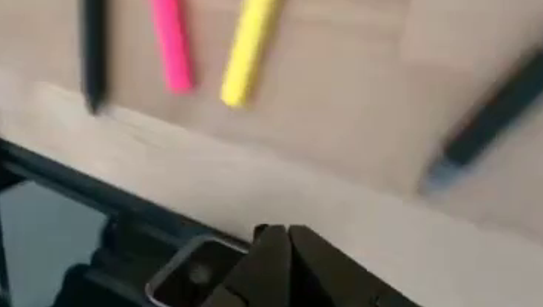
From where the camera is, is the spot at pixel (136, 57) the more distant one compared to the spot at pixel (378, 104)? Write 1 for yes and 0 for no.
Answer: 1
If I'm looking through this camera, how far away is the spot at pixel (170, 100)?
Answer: 0.190 metres
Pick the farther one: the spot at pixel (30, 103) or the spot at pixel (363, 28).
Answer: the spot at pixel (30, 103)
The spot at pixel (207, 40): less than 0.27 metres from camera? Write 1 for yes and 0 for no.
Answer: 1
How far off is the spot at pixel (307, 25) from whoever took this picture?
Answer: 0.155 metres
